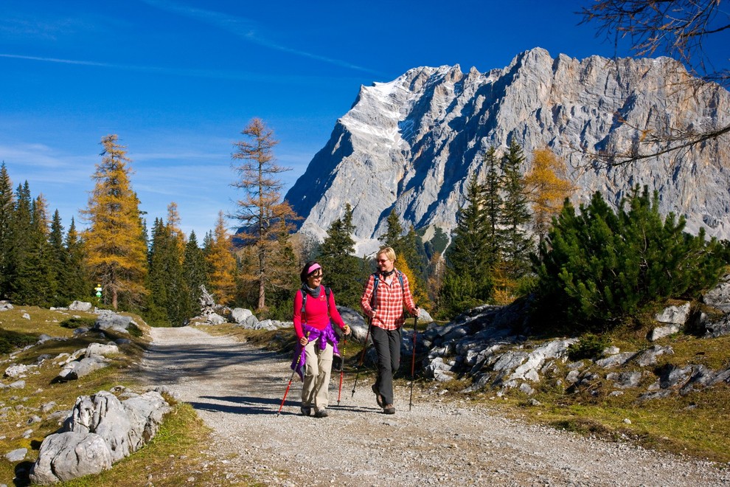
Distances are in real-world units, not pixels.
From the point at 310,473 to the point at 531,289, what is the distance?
10322mm

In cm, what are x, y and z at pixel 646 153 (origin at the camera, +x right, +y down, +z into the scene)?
(389, -125, 676)

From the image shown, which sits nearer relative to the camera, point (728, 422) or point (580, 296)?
point (728, 422)

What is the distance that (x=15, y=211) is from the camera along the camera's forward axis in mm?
68875

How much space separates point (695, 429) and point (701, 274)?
4305 mm

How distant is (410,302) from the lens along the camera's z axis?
757 cm

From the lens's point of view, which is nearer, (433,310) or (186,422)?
(186,422)

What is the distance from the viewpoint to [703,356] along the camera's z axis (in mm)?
7648

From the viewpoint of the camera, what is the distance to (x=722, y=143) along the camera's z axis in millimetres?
6703

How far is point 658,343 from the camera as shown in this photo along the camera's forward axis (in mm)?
8641

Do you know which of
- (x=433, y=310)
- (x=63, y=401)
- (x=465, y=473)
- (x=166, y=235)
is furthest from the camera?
(x=166, y=235)

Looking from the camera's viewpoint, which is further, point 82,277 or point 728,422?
point 82,277

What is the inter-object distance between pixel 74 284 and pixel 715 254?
47530mm

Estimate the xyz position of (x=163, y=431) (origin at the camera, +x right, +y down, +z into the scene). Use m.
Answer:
(-2.44, 2.27, 5.92)

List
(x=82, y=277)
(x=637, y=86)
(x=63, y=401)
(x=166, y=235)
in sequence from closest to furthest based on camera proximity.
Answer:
1. (x=637, y=86)
2. (x=63, y=401)
3. (x=82, y=277)
4. (x=166, y=235)

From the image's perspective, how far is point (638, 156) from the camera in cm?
683

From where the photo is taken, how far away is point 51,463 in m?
4.82

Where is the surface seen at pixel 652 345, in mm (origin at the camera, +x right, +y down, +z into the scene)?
(4966, 1761, 8438)

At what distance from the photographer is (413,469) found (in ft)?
15.8

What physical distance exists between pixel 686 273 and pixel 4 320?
27541 mm

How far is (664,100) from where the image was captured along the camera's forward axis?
6441 millimetres

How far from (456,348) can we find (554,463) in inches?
236

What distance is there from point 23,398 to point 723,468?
11.2m
